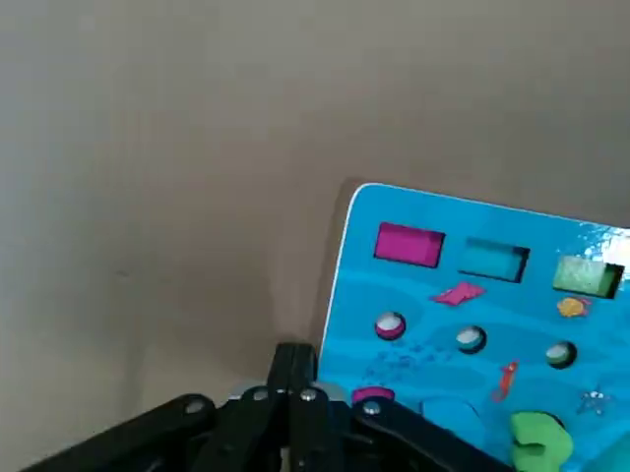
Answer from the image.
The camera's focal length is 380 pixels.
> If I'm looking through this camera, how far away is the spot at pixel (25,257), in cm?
15.1 cm
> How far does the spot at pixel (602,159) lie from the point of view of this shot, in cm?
14.7 cm
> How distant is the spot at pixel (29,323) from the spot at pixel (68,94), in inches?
3.7 in
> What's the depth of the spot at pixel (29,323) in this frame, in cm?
15.7 cm
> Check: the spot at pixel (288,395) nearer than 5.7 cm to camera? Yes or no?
no
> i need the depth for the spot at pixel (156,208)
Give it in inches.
5.9 in
